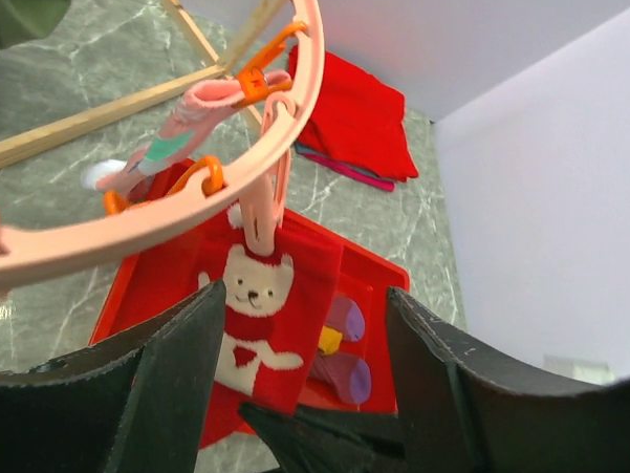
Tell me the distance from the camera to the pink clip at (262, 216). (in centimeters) Seen from the camera, the pink clip at (262, 216) lies at a depth of 17.3 cm.
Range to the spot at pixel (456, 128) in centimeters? The spot at pixel (456, 128) appears at a camera distance of 101.0 cm.
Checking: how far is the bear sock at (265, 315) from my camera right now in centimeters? The bear sock at (265, 315) lies at roughly 20.5 cm from the camera.
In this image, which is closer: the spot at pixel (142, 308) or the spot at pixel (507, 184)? Of the two, the spot at pixel (142, 308) and the spot at pixel (507, 184), the one nearest the camera is the spot at pixel (142, 308).
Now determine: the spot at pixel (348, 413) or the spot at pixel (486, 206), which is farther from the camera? Depth comparison of the spot at pixel (348, 413) and the spot at pixel (486, 206): the farther is the spot at pixel (486, 206).
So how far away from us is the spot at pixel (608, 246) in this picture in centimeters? From where the picture was taken, the spot at pixel (608, 246) is about 71.8 cm away.
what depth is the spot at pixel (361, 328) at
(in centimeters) The spot at pixel (361, 328) lies at roughly 68.6 cm from the camera.
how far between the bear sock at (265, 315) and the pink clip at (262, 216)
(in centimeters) The distance separating the bear sock at (265, 315) and the pink clip at (262, 216) is roughly 5.7 cm.
